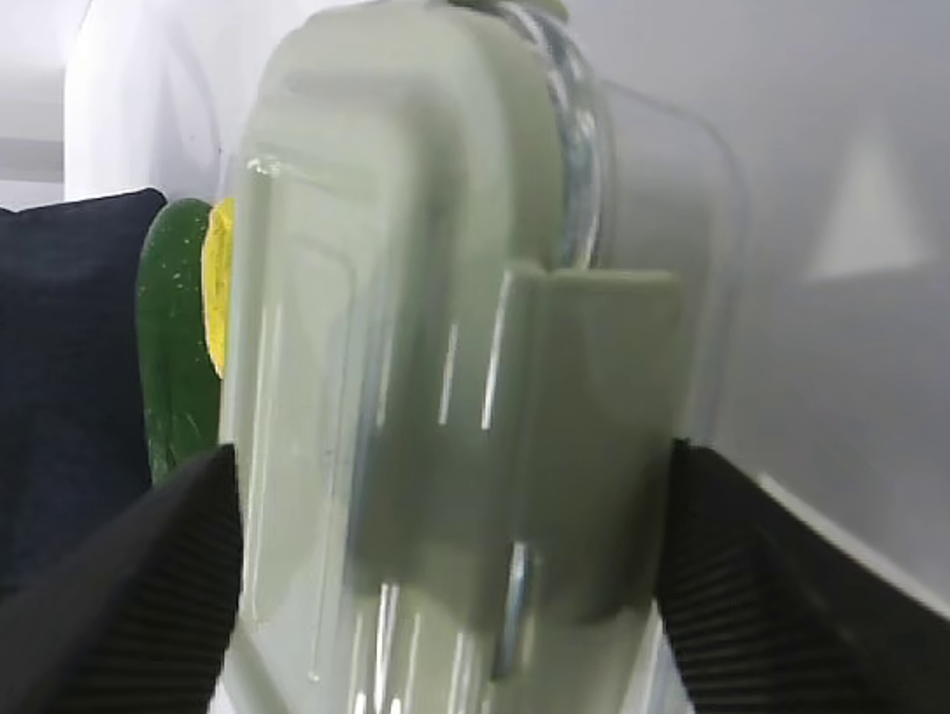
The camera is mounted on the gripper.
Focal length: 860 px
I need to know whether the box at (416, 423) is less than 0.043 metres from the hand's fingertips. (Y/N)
Y

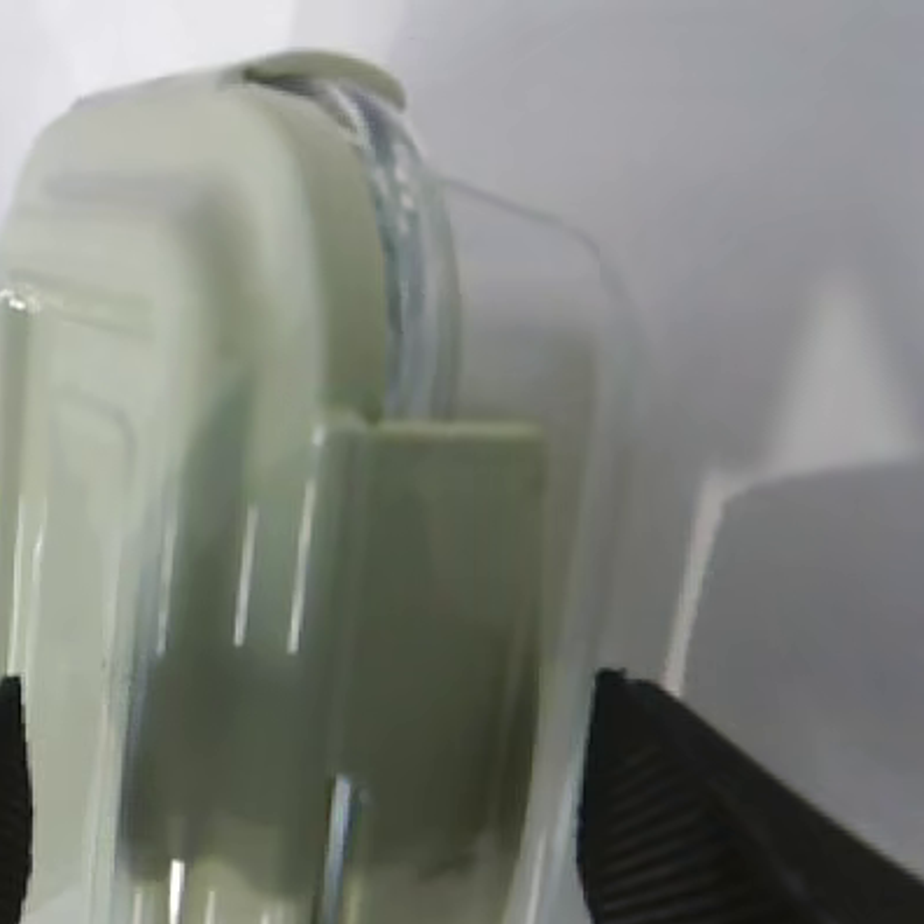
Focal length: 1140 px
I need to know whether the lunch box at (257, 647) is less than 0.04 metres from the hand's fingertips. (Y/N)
Y

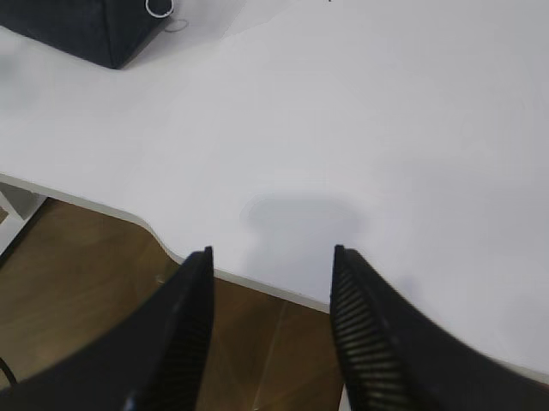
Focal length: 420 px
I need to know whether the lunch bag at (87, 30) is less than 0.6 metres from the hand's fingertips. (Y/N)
Y

